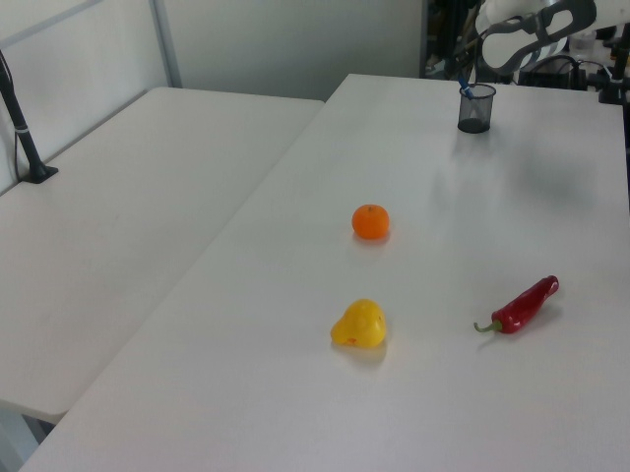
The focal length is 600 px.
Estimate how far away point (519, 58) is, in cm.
115.2
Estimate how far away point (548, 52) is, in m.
1.199
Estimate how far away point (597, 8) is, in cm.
100.5
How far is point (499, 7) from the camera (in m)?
1.230
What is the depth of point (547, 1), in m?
1.169
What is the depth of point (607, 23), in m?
1.020
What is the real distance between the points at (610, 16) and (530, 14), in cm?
22.2
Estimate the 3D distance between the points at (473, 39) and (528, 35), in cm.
24.9
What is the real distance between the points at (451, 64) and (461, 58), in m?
0.027
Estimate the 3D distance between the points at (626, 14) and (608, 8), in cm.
3.0
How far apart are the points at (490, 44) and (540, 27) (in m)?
0.114
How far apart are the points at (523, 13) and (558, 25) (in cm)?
17.4
